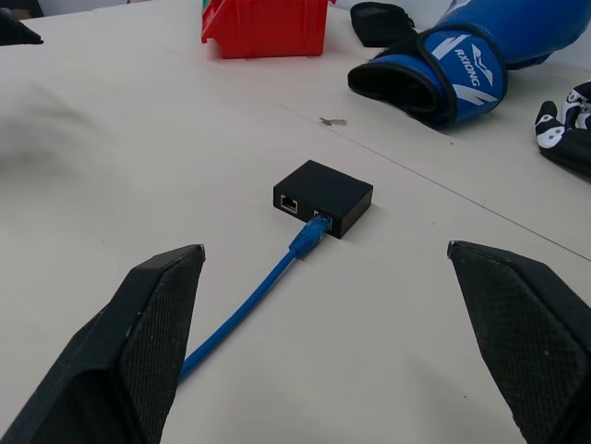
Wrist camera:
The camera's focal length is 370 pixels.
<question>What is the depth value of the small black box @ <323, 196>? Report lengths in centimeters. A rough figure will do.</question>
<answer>About 24 cm.</answer>
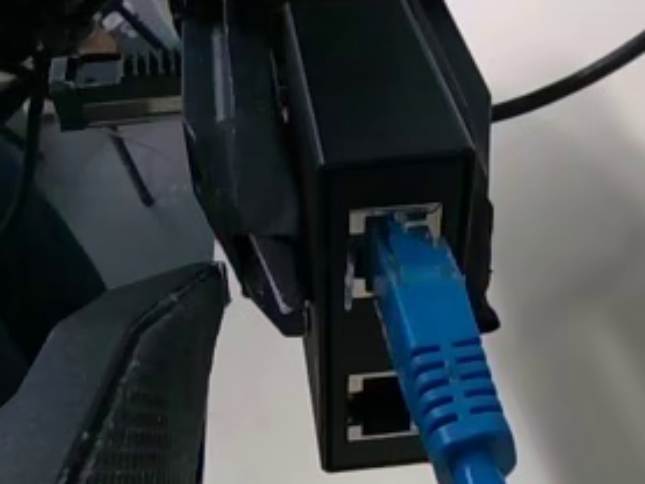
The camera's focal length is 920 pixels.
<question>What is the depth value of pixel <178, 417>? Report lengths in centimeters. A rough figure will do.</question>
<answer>About 9 cm.</answer>
